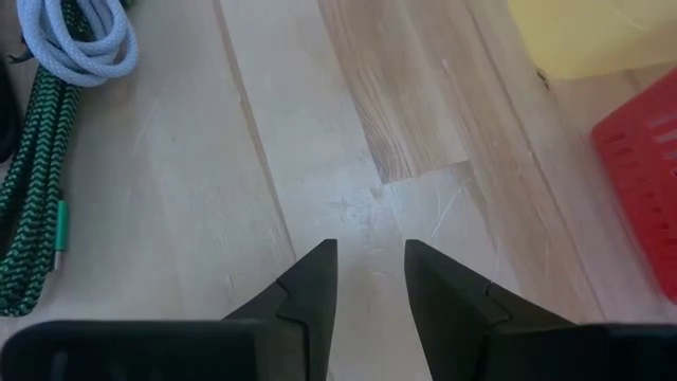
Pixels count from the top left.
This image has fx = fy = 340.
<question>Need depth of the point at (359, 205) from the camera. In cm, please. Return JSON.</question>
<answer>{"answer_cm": 14.5}</answer>
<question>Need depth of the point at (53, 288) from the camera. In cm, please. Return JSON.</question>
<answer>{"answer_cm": 11.9}</answer>
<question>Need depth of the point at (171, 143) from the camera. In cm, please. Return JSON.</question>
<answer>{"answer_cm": 13.7}</answer>
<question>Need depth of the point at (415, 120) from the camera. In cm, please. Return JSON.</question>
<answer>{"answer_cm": 15.9}</answer>
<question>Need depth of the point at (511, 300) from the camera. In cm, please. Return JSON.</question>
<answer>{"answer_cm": 6.7}</answer>
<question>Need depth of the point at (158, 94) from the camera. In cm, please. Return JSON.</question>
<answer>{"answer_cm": 14.1}</answer>
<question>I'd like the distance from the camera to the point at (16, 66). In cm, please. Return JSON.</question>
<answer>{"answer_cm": 13.3}</answer>
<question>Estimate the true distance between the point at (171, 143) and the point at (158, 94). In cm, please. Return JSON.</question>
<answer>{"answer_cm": 2.2}</answer>
